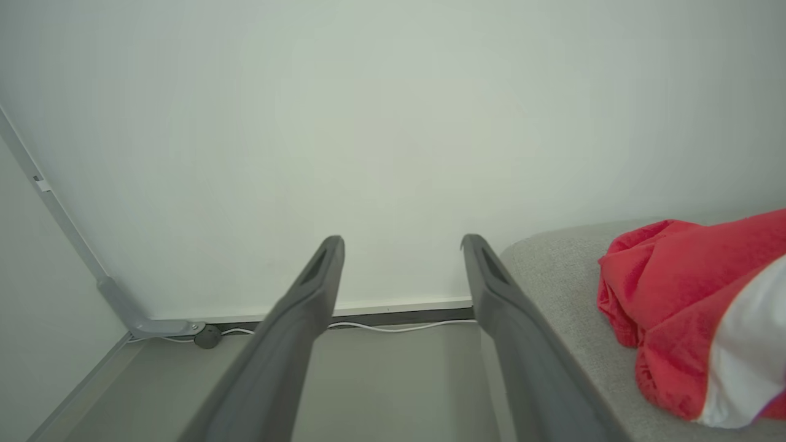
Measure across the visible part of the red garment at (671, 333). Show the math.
True size ≈ 12.5 cm
Endpoints: (654, 403), (700, 225)
Size in pixels = √((700 - 654)² + (403 - 225)²) = 184 px
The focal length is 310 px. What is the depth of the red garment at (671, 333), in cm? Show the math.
Distance = focal length · true size / size in pixels = 310 · 12.5 / 184 = 21.1 cm
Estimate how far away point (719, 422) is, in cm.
16.7
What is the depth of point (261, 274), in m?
0.654
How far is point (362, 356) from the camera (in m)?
0.626
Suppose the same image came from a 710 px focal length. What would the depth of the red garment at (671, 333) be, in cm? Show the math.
Distance = focal length · true size / size in pixels = 710 · 12.5 / 184 = 48.2 cm
